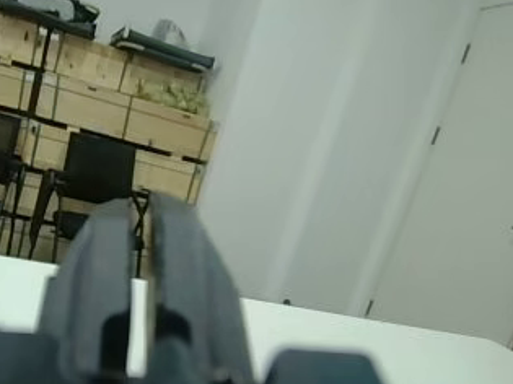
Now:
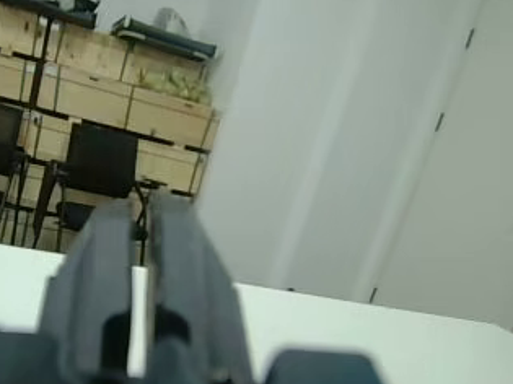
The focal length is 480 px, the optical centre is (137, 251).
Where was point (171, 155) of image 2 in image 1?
[169, 165]
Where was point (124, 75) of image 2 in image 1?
[123, 85]
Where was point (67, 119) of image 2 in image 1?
[65, 128]
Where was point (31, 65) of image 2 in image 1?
[30, 75]
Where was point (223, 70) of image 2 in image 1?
[221, 82]
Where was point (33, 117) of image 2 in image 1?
[31, 126]
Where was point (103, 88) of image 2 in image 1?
[101, 98]
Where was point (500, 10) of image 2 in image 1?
[495, 26]
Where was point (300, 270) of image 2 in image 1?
[296, 282]
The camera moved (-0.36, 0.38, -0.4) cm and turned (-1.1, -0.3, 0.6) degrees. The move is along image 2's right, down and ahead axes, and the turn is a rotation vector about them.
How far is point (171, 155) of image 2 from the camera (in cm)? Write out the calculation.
In image 1: (169, 165)
Lens distortion: small
Corrected for the turn = (169, 165) rotated by (1.1, 0.3, -0.6) degrees = (171, 155)
Parallax in x = 171 - 171 = 0 px, too small to triangulate
Depth ≈ 289.3 cm
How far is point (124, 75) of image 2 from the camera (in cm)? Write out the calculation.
In image 1: (123, 85)
Lens distortion: small
Corrected for the turn = (123, 85) rotated by (1.1, 0.3, -0.6) degrees = (124, 75)
Parallax in x = 124 - 124 = 0 px, too small to triangulate
Depth ≈ 290.7 cm
